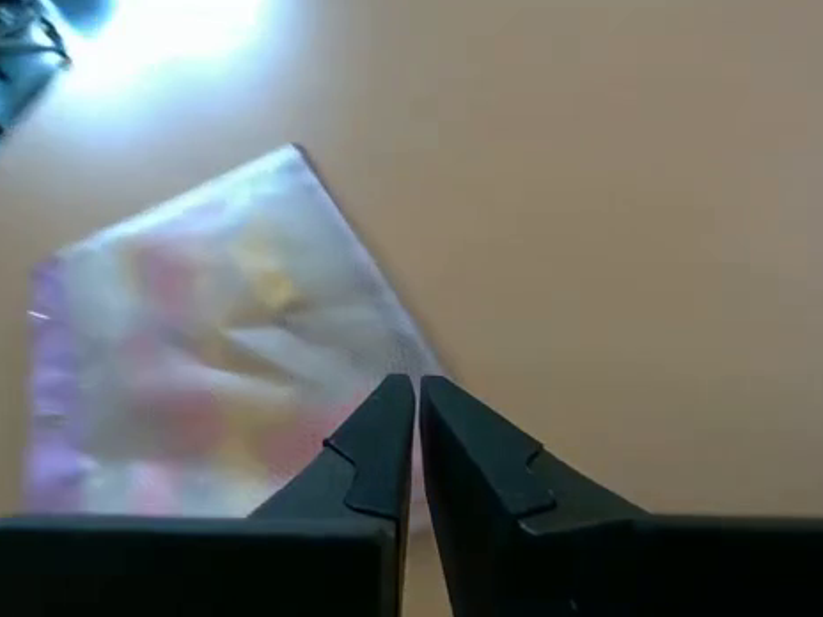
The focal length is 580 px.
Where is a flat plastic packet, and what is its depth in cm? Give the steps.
Location: (211, 325)
Edges: (25, 448), (377, 267)
Apparent span = sqrt((377 - 25)^2 + (448 - 267)^2) = 396 px
Physical span: about 26.4 cm
Distance = focal length * physical span / apparent span = 580 * 26.4 / 396 = 38.7 cm
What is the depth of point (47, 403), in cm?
39.8
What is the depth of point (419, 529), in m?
0.283
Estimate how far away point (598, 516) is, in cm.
5.8
